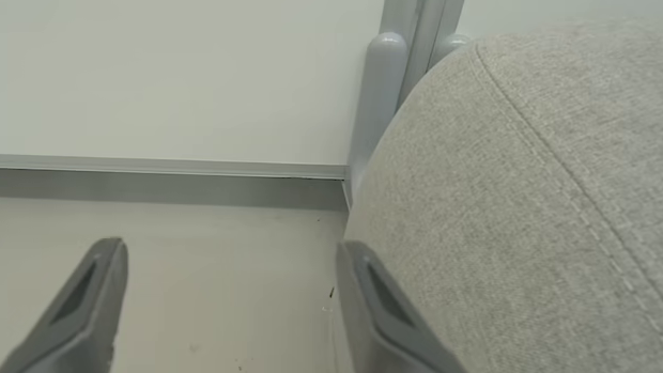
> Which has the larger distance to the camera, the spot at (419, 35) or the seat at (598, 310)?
the spot at (419, 35)
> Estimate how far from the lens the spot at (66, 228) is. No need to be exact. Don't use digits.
fifty-nine centimetres
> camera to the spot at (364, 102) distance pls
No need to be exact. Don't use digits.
fifty-nine centimetres
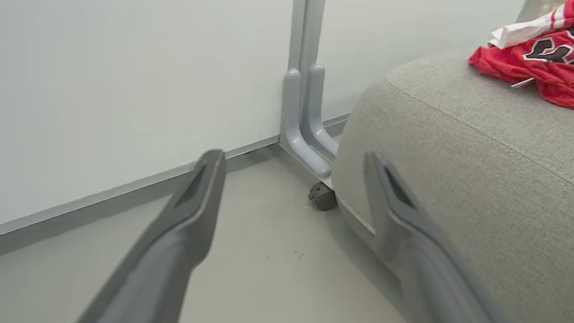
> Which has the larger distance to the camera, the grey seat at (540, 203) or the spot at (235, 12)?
the spot at (235, 12)
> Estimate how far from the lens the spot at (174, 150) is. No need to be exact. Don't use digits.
sixty-five centimetres
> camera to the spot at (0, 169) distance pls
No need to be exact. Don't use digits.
forty-nine centimetres
